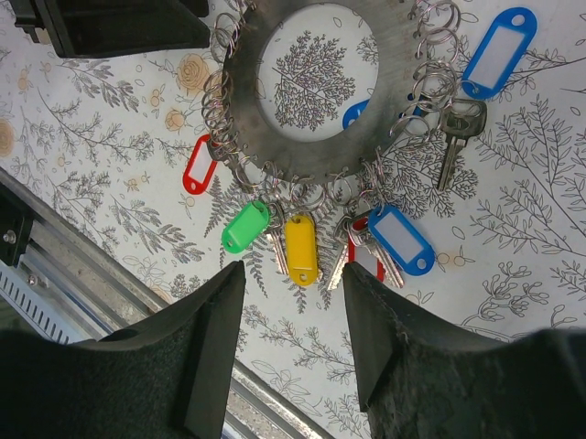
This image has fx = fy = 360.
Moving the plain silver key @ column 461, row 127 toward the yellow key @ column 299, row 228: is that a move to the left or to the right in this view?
left

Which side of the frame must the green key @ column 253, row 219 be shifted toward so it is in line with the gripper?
right

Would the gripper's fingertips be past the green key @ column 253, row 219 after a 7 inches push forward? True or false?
true

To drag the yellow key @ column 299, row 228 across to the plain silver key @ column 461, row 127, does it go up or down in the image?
up

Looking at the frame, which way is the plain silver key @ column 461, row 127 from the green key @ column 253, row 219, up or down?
up

